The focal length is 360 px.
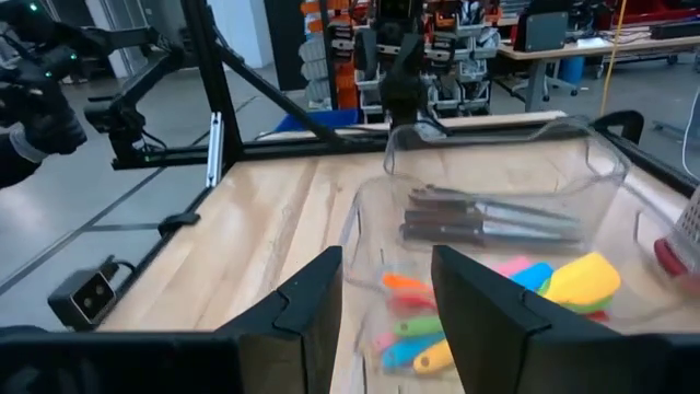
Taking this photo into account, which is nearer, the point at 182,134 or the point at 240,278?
the point at 240,278

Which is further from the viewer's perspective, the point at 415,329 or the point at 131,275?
the point at 131,275

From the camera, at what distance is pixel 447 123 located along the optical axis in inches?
32.24

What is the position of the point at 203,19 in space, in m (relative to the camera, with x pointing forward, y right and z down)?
(0.632, -0.271, -0.327)

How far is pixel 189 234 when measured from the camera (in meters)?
0.53

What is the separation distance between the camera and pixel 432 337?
307 mm

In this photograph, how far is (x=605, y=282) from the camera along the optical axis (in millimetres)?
319

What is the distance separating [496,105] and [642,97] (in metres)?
1.56

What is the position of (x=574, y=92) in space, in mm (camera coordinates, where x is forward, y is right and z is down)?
(3761, 2437, -1148)

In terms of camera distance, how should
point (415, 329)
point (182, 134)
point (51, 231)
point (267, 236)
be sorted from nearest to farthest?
point (415, 329), point (267, 236), point (51, 231), point (182, 134)

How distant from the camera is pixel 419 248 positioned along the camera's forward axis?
0.44 meters

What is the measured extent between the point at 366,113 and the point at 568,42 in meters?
1.35

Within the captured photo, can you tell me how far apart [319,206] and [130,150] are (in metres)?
0.50

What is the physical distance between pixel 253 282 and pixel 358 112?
222.8cm

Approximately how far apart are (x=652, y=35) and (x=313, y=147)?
249.2 cm

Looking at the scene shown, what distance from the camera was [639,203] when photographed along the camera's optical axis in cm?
47.8

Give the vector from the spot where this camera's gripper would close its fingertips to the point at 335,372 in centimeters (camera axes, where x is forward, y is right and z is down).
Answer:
(19.8, -2.5, 13.6)

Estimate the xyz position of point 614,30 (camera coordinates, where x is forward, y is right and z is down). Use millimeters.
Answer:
(2375, 1817, -1160)

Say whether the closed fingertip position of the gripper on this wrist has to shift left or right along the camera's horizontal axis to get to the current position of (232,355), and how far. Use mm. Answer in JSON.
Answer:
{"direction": "left", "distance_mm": 22}

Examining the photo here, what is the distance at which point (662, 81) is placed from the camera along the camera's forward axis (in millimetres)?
4063

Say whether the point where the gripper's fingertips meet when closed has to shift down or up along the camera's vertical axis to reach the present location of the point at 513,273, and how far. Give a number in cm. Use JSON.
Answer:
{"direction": "down", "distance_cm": 6.3}

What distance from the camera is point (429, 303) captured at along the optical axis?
32.8 cm

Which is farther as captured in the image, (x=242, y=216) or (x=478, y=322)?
(x=242, y=216)

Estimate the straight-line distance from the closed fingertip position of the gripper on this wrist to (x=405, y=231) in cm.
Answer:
36.5

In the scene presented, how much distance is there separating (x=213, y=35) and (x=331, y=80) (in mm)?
2265

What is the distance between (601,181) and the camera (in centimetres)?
35.7

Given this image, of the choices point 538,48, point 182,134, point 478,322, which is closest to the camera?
point 478,322
